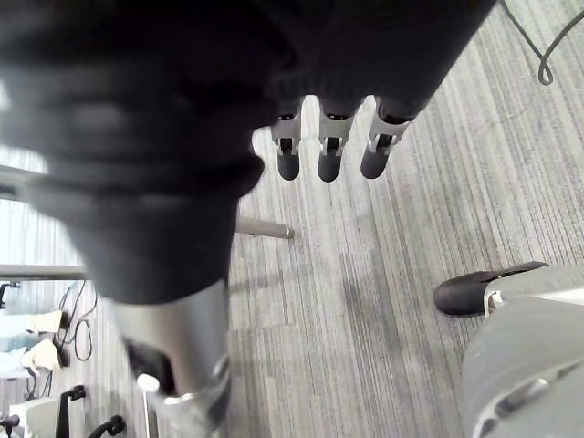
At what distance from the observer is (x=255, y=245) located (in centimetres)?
77.8

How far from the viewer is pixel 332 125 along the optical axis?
5.23 inches

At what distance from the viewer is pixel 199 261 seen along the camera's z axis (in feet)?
0.24

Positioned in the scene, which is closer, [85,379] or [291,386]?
[291,386]

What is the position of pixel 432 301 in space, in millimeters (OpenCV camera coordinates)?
(296, 145, 554)

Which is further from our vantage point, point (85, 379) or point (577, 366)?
point (85, 379)

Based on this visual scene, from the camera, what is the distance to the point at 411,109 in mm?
98

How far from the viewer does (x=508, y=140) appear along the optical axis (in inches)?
20.49

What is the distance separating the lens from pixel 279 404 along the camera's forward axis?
688mm

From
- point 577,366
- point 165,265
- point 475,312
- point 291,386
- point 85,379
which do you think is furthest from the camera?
point 85,379

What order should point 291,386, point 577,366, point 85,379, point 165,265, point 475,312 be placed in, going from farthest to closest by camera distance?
point 85,379
point 291,386
point 475,312
point 577,366
point 165,265

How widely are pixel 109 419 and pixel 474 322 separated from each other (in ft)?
4.06

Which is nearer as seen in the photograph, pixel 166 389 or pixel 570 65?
pixel 166 389

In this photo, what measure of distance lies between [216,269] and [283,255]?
65.6 cm

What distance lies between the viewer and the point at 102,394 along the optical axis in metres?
1.05

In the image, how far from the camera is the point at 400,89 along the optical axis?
7.9 centimetres

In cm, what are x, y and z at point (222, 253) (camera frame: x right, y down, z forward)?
(-1.7, 0.7, 7.6)

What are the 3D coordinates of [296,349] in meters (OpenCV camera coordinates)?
(0.027, 0.297, 0.682)

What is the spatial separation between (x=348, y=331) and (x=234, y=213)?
620 millimetres

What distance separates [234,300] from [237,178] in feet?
2.55

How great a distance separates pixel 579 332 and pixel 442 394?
468 mm

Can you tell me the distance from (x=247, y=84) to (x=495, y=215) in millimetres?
619

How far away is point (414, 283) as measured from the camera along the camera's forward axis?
576 mm
